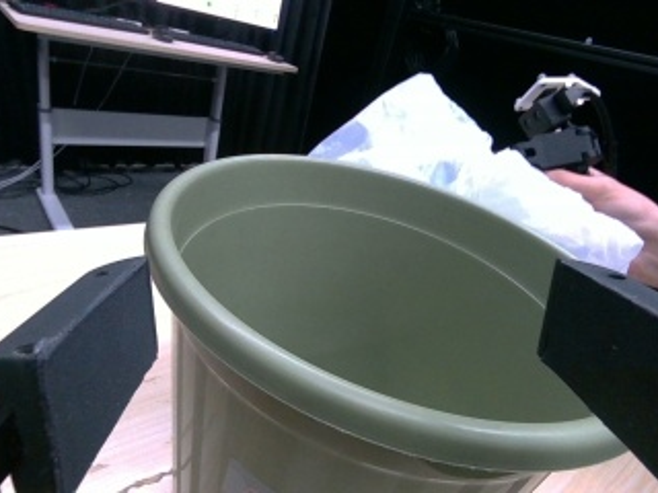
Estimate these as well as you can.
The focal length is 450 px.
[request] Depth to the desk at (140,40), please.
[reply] From where the picture was taken, the desk at (140,40) is about 1564 millimetres away.
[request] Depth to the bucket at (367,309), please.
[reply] From where the picture was taken, the bucket at (367,309) is about 264 millimetres away.
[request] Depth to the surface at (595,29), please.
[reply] From where the picture was taken, the surface at (595,29) is about 1227 millimetres away.
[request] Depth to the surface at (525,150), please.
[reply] From where the picture was taken, the surface at (525,150) is about 393 millimetres away.
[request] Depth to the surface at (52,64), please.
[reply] From where the picture was taken, the surface at (52,64) is about 1741 millimetres away.
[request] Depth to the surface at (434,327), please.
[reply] From where the picture was taken, the surface at (434,327) is about 248 millimetres away.
